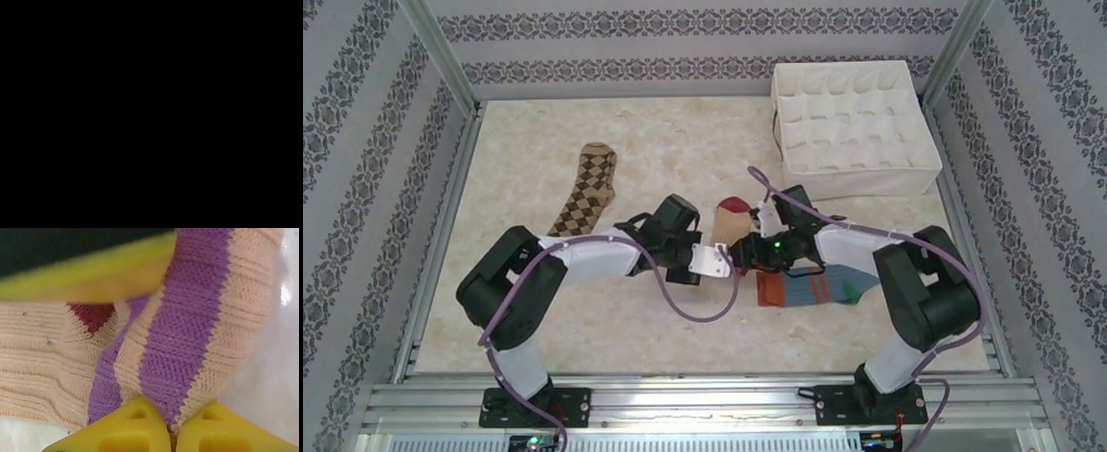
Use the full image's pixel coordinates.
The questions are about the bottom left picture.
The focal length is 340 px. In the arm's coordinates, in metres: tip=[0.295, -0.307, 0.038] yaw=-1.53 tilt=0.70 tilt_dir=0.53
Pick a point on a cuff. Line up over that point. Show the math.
Cuff: at (194, 302)
Spot straight below the gripper: (201, 404)
Offset right in the picture ~ 0.011 m (as if seen from straight overhead; perspective puts the point's pixel left of the landing spot)
Offset up in the picture ~ 0.031 m
Picture right, in the arm's axes = (cos(yaw), sin(yaw)) = (cos(-1.53), sin(-1.53)) = (0.041, -0.999)
Picture up, in the arm's axes = (-sin(yaw), cos(yaw)) = (0.999, 0.041)
Move = offset right * picture right + offset up * picture up = 0.011 * (0.041, -0.999) + 0.031 * (0.999, 0.041) = (0.031, -0.010) m
Target = tip + move = (0.295, -0.307) + (0.031, -0.010) = (0.326, -0.317) m
Distance to move = sqrt(0.031**2 + (-0.010)**2) = 0.033 m
Lined up to begin with (within 0.02 m)? 0.033 >= 0.02, so no
